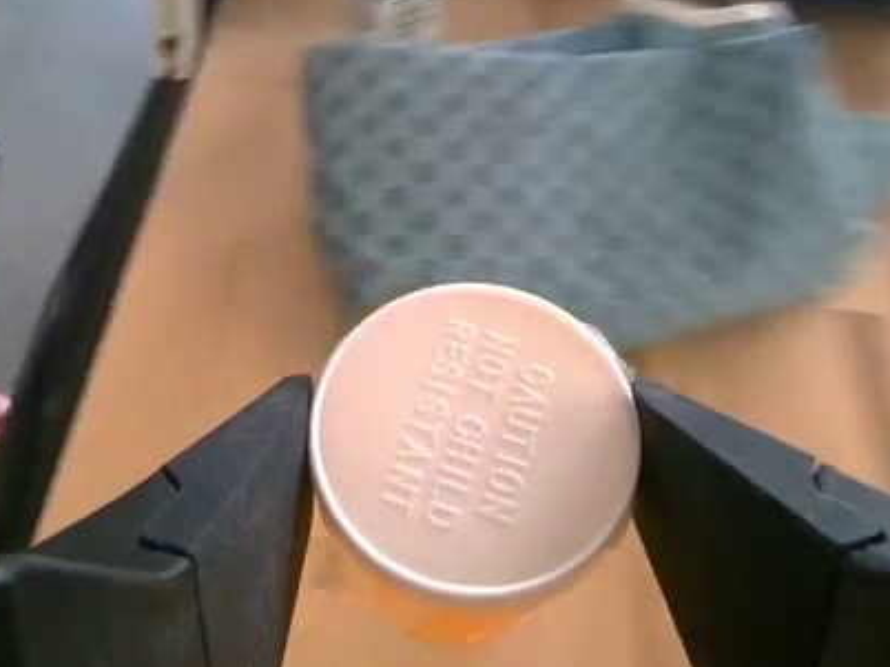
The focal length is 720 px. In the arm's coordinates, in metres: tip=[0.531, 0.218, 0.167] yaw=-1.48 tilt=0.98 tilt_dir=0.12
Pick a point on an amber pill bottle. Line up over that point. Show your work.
Amber pill bottle: at (477, 462)
Where the gripper would land: (477, 402)
Error right in the picture: about -0.001 m
Error up in the picture: about -0.014 m
Picture right, in the arm's axes = (cos(yaw), sin(yaw)) = (cos(-1.48), sin(-1.48)) = (0.091, -0.996)
Picture up, in the arm's axes = (-sin(yaw), cos(yaw)) = (0.996, 0.091)
Move = error right * picture right + error up * picture up = -0.001 * (0.091, -0.996) + (-0.014) * (0.996, 0.091) = (-0.014, 0.000) m
New position = tip + move = (0.531, 0.218) + (-0.014, 0.000) = (0.517, 0.218) m
Distance to move = sqrt((-0.014)^2 + 0.000^2) = 0.014 m
Already lined up (within 0.02 m)? 0.014 < 0.02, so yes
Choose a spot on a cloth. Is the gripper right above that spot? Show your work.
Cloth: at (596, 169)
Where the gripper would land: (477, 402)
Error right in the picture: about 0.062 m
Error up in the picture: about 0.159 m
Picture right, in the arm's axes = (cos(yaw), sin(yaw)) = (cos(-1.48), sin(-1.48)) = (0.091, -0.996)
Picture up, in the arm's axes = (-sin(yaw), cos(yaw)) = (0.996, 0.091)
Move = error right * picture right + error up * picture up = 0.062 * (0.091, -0.996) + 0.159 * (0.996, 0.091) = (0.164, -0.047) m
New position = tip + move = (0.531, 0.218) + (0.164, -0.047) = (0.695, 0.171) m
Distance to move = sqrt(0.164^2 + (-0.047)^2) = 0.171 m
Lined up (within 0.02 m)? 0.171 >= 0.02, so no
